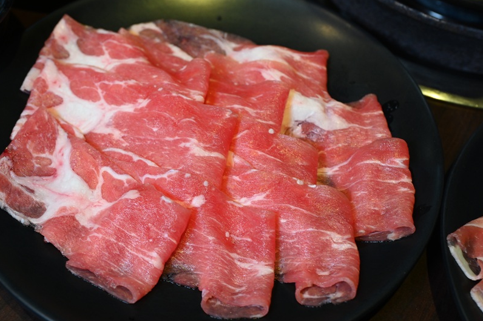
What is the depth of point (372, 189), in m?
0.36
